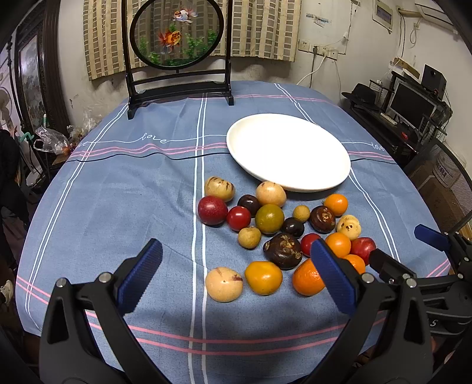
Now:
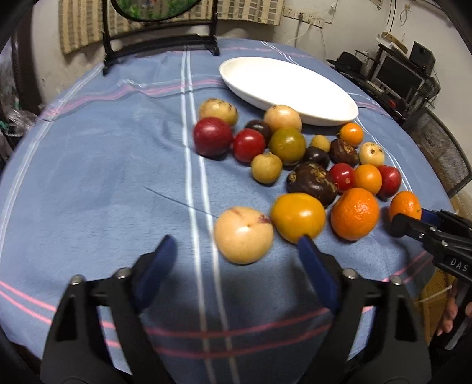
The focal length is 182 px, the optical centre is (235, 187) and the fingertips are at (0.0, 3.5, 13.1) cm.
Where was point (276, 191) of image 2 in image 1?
[255, 254]
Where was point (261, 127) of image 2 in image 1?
[251, 201]
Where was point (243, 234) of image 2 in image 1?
[220, 286]
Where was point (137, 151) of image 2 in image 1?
[159, 214]
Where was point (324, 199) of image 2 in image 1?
[287, 264]
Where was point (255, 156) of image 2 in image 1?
[241, 229]
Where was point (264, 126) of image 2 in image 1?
[253, 200]
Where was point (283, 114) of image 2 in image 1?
[269, 192]
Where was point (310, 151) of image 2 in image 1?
[287, 223]
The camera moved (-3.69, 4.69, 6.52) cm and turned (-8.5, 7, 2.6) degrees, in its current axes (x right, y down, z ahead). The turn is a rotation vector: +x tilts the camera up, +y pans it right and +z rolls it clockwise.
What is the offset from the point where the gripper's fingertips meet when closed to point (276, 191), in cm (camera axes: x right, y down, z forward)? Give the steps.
In image 1: (255, 254)
Lens distortion: small
Corrected for the turn = (255, 254) rotated by (8.5, -7, -2.6) degrees = (235, 224)
Parallax in x = 235 − 276 = -41 px
Pixels from centre = 235 − 235 = 0 px
Depth = (focal length × move right − pixels from centre × move ahead) / parallax = (182 × (-3.69) − 0 × 6.52) / (-41) = (-671.58 − 0) / (-41) = -671.58 / (-41) = 16.4 cm
Right of the camera = (x − centre x) × depth / focal length = (276 − 235) × 16.4 / 182 = 3.7 cm
Down from the camera = (y − centre y) × depth / focal length = (191 − 187) × 16.4 / 182 = 0.4 cm
Offset = (right, down, depth) − fingertips = (3.7, 0.4, 16.4) − (0.0, 3.5, 13.1) = (3.7, -3.1, 3.3) cm
Would the fingertips close on that exact spot? no
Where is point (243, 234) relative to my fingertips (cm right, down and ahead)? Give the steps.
In image 1: (220, 286)
Lens distortion: large, but it has little effect on this depth
Corrected for the turn = (220, 286) rotated by (8.5, -7, -2.6) degrees = (203, 256)
Parallax in x = 203 − 243 = -40 px
Pixels from centre = 203 − 235 = -32 px
Depth = (focal length × move right − pixels from centre × move ahead) / parallax = (182 × (-3.69) − (-32) × 6.52) / (-40) = (-671.58 − (-208.64)) / (-40) = -462.94 / (-40) = 11.6 cm
Right of the camera = (x − centre x) × depth / focal length = (243 − 235) × 11.6 / 182 = 0.5 cm
Down from the camera = (y − centre y) × depth / focal length = (234 − 187) × 11.6 / 182 = 3.0 cm
Offset = (right, down, depth) − fingertips = (0.5, 3.0, 11.6) − (0.0, 3.5, 13.1) = (0.5, -0.5, -1.5) cm
Would the fingertips close on that exact spot? yes
